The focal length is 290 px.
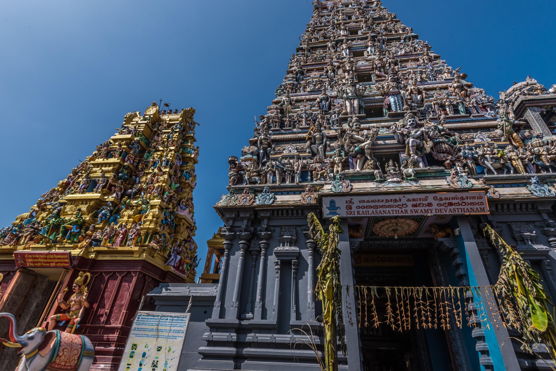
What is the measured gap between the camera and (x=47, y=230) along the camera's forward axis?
14100 mm

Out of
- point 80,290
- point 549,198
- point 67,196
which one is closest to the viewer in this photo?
point 549,198

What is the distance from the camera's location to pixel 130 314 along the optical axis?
11.2 meters

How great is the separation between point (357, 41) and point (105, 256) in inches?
831

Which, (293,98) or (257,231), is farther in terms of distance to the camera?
(293,98)

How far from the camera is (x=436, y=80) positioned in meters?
15.7

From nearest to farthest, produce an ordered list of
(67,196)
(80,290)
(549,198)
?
1. (549,198)
2. (80,290)
3. (67,196)

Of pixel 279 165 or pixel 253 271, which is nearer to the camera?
pixel 253 271

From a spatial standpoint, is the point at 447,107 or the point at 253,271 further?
the point at 447,107

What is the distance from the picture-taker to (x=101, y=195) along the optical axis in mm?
15445

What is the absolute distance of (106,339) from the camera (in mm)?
10769

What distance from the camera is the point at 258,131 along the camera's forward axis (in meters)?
14.1

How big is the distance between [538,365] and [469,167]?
623 cm

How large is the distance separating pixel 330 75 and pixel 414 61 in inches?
220

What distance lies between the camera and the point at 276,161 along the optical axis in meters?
12.1

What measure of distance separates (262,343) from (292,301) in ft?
4.61

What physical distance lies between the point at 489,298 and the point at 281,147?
944 centimetres

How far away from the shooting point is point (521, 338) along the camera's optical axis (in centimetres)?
741

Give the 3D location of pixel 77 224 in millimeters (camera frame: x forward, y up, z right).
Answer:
(14166, -1879, -9577)

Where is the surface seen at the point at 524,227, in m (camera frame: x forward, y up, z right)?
(8.80, -1.33, 7.76)

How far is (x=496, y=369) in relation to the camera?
22.4 ft

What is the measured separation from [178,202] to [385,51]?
54.7ft

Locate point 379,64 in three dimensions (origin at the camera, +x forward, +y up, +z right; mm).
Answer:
(17185, 7345, 6167)
